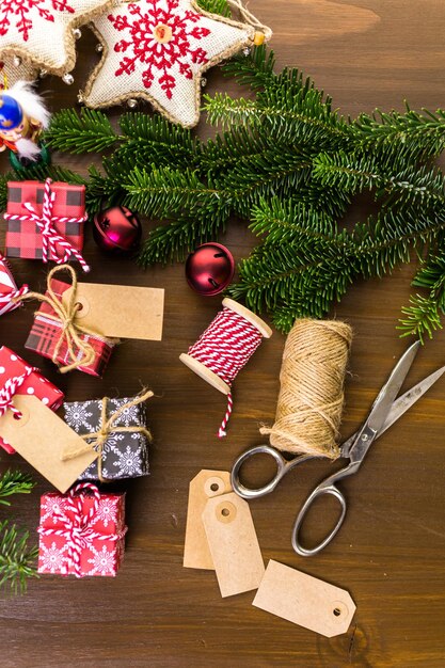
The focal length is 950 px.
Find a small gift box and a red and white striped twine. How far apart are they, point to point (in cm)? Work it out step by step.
Small gift box: pixel (66, 331), depth ≈ 77.4 cm
Red and white striped twine: pixel (226, 350), depth ≈ 77.1 cm
Offset in the image plane ≈ 13.2 cm
Depth offset = 77.4 − 77.1 = 0.3 cm
Straight-line distance = √(offset in the image plane² + depth offset²) = √(13.2² + 0.3²) = 13.2 cm
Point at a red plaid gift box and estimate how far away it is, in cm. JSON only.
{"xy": [54, 332], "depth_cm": 78.3}
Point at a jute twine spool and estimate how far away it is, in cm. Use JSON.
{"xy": [312, 388], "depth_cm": 76.5}
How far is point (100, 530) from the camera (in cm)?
77.5
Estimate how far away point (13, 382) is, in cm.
77.0
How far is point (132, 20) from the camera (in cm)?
78.5
